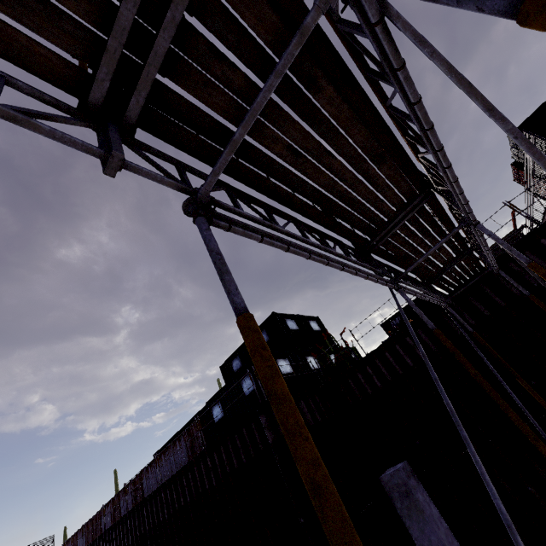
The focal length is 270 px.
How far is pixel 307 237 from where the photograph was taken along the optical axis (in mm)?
3045

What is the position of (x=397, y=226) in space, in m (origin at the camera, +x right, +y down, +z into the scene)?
(2.06, -0.77, 4.49)

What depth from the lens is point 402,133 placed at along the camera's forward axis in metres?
2.97

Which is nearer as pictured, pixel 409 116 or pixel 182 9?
pixel 182 9

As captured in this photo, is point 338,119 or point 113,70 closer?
point 113,70

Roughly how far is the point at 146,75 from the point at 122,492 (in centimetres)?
2721

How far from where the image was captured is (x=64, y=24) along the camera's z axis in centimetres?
147

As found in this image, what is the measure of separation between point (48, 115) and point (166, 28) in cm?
85

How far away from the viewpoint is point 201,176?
7.66ft

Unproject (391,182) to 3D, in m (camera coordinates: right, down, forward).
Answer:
(1.58, -1.21, 3.64)

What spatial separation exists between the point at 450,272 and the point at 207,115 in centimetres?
816

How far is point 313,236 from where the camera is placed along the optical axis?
10.9 feet

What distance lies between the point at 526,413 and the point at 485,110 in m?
5.27

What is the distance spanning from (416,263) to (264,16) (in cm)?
406

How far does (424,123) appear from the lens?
2160 millimetres

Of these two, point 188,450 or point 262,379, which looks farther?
point 188,450

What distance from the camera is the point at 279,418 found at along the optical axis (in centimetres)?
111

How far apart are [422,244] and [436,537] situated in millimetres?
6259

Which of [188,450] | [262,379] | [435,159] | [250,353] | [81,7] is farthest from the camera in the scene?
[188,450]

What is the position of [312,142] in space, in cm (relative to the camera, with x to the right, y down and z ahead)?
(39, -129, 270)

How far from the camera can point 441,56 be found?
145cm

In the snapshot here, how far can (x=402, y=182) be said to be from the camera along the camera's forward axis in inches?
148

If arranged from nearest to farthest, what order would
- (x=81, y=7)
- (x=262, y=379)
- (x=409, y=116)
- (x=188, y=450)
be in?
(x=262, y=379) → (x=81, y=7) → (x=409, y=116) → (x=188, y=450)
